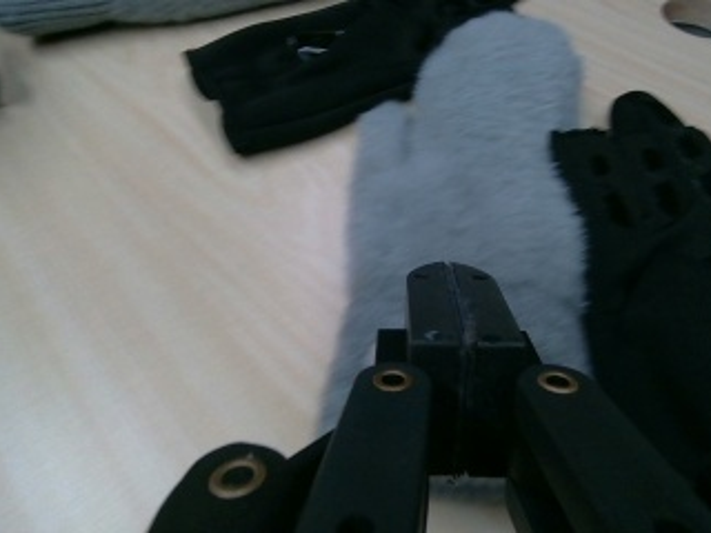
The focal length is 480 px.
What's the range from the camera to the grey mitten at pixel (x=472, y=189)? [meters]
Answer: around 0.190 meters
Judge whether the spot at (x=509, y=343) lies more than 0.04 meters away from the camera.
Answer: yes
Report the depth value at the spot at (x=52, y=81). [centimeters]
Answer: around 27.8 centimeters
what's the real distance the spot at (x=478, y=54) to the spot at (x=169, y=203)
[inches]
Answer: around 6.3 inches
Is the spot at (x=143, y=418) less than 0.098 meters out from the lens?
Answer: no
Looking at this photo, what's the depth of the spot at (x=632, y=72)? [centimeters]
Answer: around 24.8 centimeters
